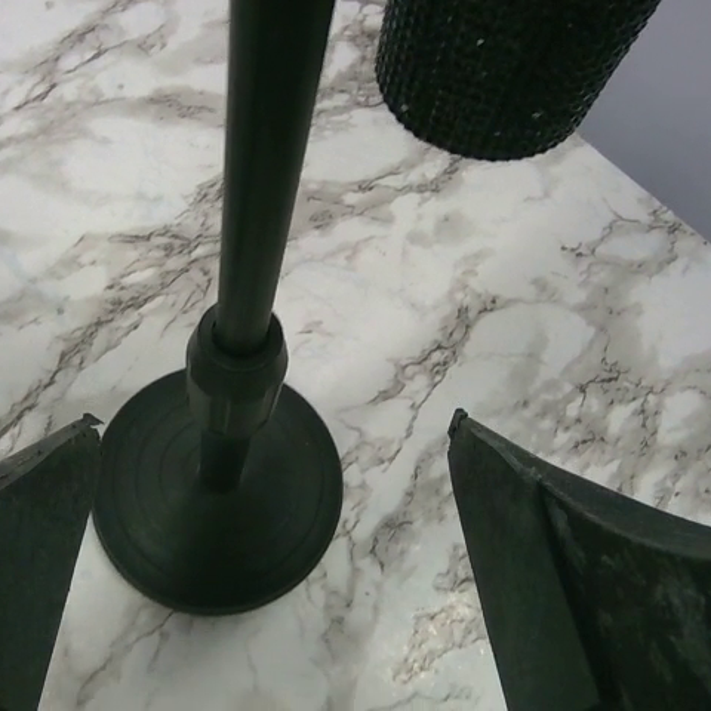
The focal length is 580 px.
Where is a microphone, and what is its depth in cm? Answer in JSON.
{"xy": [489, 80], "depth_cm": 8.2}
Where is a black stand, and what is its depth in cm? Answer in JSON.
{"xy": [219, 496], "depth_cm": 24.6}
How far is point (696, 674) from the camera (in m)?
0.062
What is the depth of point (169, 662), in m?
0.230
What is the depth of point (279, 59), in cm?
6.4
